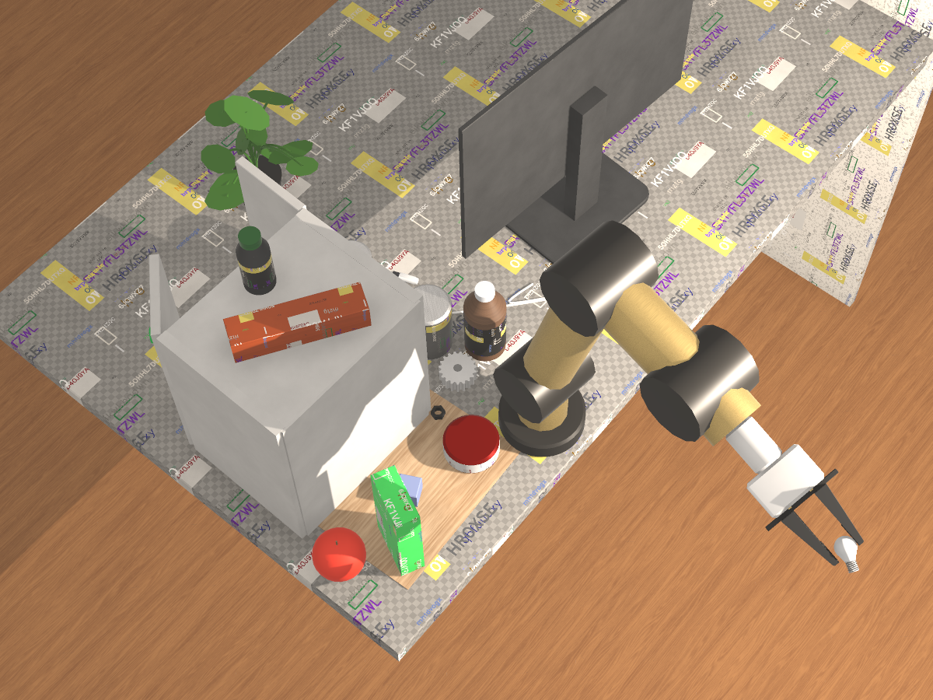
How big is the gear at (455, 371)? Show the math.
Real size ≈ 5.6 cm
Edge pixels: (439, 373), (476, 369)
Apparent size = √((476 − 439)² + (373 − 369)²) = 37 px
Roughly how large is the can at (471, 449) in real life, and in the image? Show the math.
Real size ≈ 8.9 cm
Edge pixels: (471, 414), (471, 473)
Apparent size = 473 − 414 = 59 px
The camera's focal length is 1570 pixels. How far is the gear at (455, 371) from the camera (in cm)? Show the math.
Depth = focal length × real size ÷ apparent size = 1570 × 5.6 ÷ 37 = 237.6 cm
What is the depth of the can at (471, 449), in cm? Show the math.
Depth = focal length × real size ÷ apparent size = 1570 × 8.9 ÷ 59 = 236.8 cm
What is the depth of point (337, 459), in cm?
221.4
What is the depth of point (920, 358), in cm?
342.2
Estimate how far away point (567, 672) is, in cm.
307.1
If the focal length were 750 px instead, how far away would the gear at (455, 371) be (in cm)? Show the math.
Depth = focal length × real size ÷ apparent size = 750 × 5.6 ÷ 37 = 113.5 cm
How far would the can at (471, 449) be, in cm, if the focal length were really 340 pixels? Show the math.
Depth = focal length × real size ÷ apparent size = 340 × 8.9 ÷ 59 = 51.3 cm
